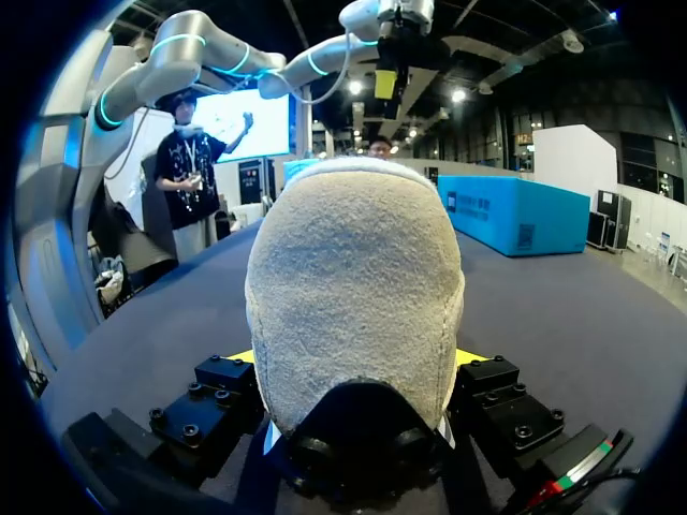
What's the depth to point (173, 339)?
approximately 157 mm
distance from camera to point (480, 284)?
approximately 254 mm
Taking point (360, 202) as the closer one, how much farther is point (452, 152)?
approximately 5764 mm
Less than 870 mm between the lens and point (484, 233)?
yes
What's the camera's distance to point (427, 204)?
approximately 67 mm
Depth to point (204, 104), please.
approximately 1228 mm
